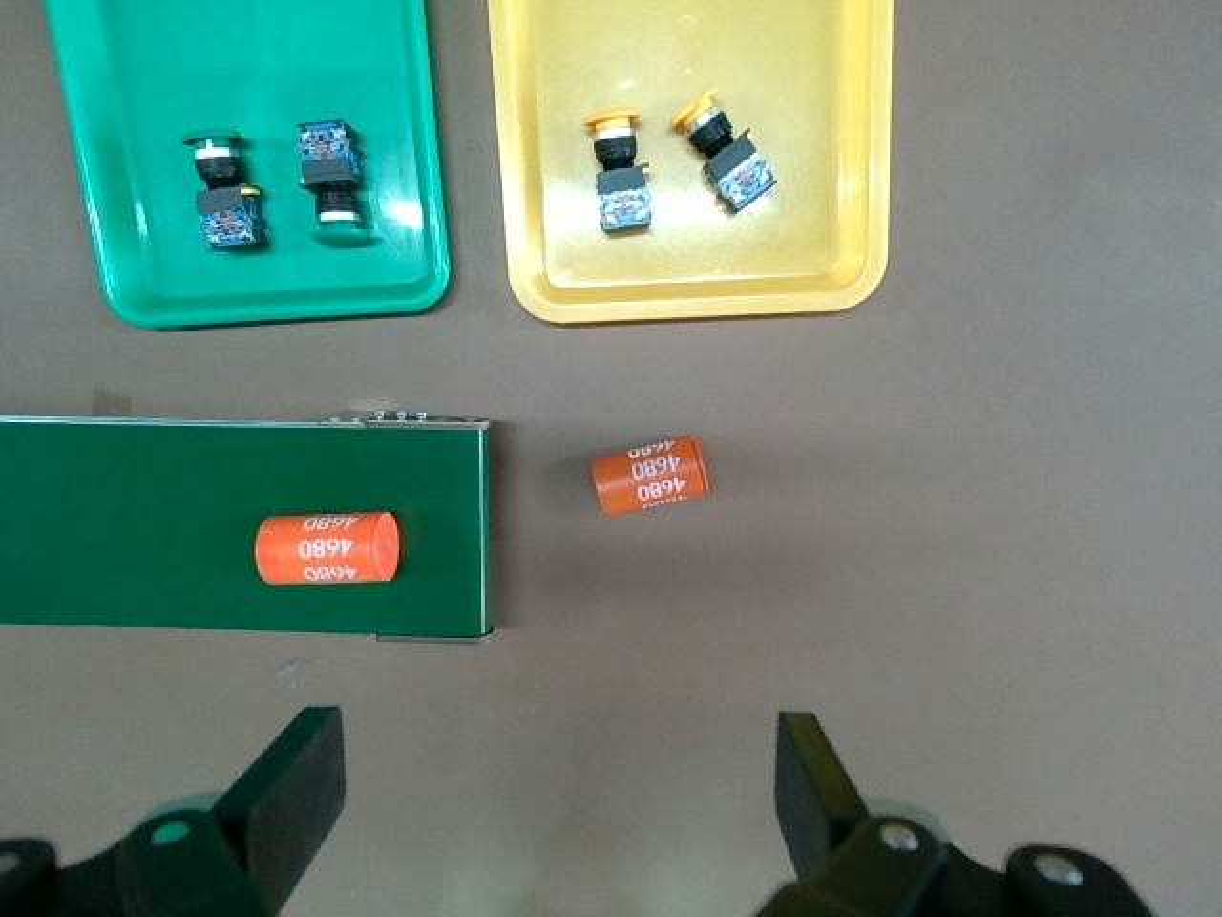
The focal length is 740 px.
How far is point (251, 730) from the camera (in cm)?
62.1
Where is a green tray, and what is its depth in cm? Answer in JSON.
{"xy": [155, 71], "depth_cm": 51.9}
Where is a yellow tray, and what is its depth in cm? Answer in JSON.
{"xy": [799, 67], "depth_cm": 51.0}
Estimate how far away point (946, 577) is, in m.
0.584
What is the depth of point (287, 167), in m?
0.531
